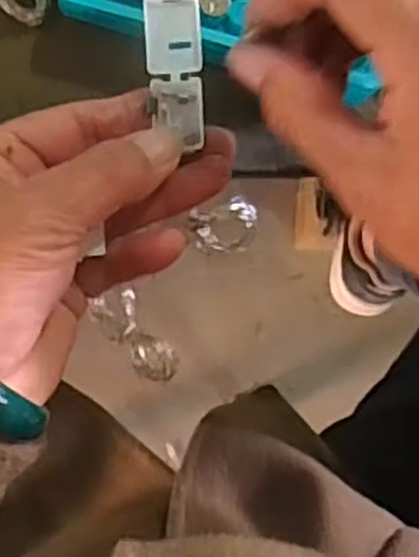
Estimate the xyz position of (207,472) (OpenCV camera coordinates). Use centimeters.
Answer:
(-0.1, 9.6, 41.3)

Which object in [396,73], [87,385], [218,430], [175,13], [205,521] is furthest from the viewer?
[87,385]

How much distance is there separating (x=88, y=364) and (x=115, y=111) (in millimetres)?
776

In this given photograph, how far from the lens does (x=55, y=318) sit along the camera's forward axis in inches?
11.01

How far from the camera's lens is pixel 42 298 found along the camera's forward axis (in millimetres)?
249

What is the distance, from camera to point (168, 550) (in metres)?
0.237

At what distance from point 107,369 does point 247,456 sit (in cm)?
63.8

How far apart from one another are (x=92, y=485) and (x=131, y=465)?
0.079 feet

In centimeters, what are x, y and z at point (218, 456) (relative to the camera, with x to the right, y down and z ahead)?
(0.5, 9.0, 42.1)

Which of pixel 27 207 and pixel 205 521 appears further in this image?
pixel 205 521

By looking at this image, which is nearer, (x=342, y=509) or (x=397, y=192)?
(x=397, y=192)

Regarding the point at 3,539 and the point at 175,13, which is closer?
the point at 175,13

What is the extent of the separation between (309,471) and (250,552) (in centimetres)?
17.6

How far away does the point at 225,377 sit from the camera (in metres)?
1.048

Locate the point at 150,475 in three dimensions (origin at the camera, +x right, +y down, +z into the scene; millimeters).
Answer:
(-31, 103, 436)

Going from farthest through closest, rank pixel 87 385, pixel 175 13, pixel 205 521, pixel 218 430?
pixel 87 385
pixel 218 430
pixel 205 521
pixel 175 13

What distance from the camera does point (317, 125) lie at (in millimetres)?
246

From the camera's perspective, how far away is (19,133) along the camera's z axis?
0.274 meters

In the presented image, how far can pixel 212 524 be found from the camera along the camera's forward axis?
15.21 inches

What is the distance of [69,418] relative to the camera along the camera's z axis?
456 millimetres

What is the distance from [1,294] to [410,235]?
0.121 m

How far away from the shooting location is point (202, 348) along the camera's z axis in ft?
3.427

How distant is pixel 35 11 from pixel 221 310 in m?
0.732
